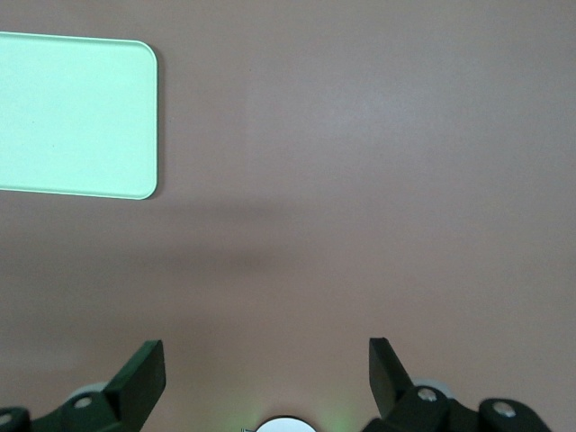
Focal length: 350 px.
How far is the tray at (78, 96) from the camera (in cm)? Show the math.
Physical size ≈ 26.8 cm
Edges: (78, 37), (78, 194)
Size in pixels = 194 - 37 = 157 px
Depth = focal length · physical size / size in pixels = 350 · 26.8 / 157 = 59.7 cm
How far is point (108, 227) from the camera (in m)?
0.639
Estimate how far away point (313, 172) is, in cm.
60.5
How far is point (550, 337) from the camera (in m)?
0.638
